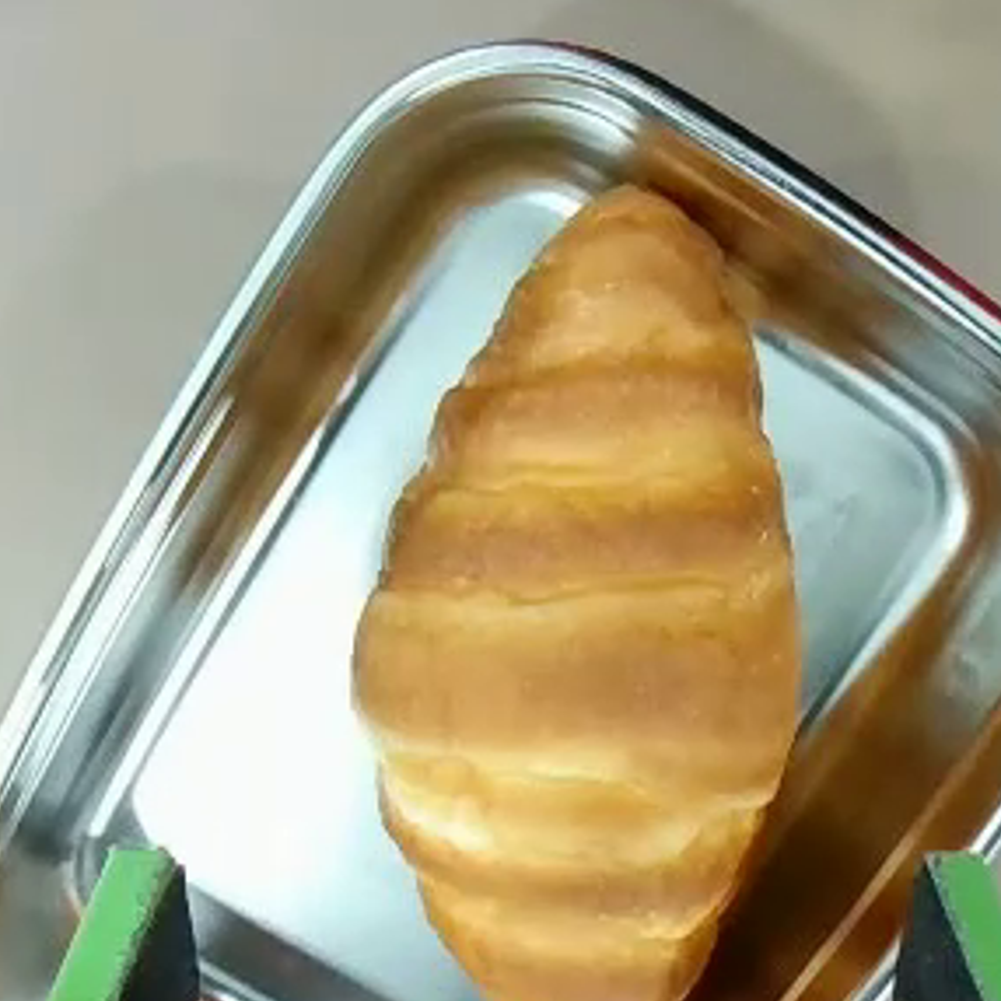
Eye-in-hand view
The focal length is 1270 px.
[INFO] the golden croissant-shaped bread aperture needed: 6.3 cm
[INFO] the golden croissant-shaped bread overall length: 12.4 cm
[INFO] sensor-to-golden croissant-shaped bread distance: 17.2 cm
